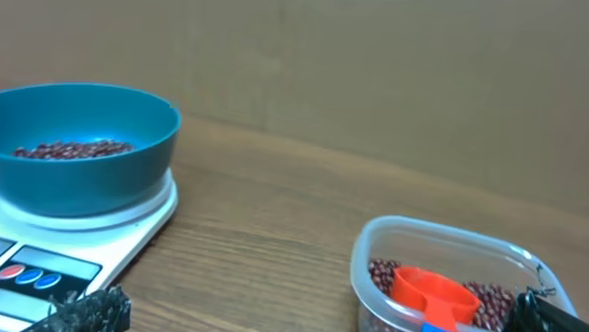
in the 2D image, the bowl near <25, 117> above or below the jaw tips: above
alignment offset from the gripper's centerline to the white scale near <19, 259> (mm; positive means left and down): (228, 111)
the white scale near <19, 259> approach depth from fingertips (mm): 163
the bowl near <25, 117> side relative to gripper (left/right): left
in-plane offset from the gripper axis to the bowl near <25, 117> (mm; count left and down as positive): (284, 37)
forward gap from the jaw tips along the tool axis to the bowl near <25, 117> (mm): 283
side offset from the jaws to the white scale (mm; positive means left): 228
